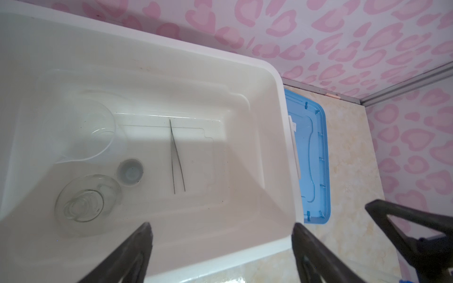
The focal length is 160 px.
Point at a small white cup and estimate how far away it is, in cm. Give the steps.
Location: (130, 171)
Edge pixels: (119, 165), (140, 179)
Apparent size = sqrt((140 - 119)**2 + (179 - 165)**2) = 25 px
Actual size ~ 4.0 cm
Depth = focal length * actual size / apparent size = 160 * 4.0 / 25 = 25.6 cm
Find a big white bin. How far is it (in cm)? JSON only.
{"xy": [276, 147], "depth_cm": 24.3}
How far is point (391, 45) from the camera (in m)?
0.411
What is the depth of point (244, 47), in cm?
41.0
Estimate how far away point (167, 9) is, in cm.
31.8
